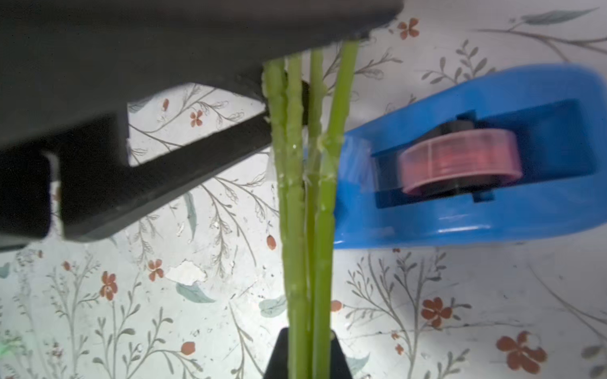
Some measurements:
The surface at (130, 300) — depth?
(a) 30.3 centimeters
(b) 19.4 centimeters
b
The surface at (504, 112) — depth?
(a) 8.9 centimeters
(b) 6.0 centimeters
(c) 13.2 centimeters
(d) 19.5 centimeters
a
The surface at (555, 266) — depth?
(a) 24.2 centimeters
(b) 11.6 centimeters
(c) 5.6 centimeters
b
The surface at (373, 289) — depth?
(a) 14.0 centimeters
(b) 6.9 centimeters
a
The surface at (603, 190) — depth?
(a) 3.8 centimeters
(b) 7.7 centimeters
b
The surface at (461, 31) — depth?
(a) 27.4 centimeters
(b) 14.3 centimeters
b
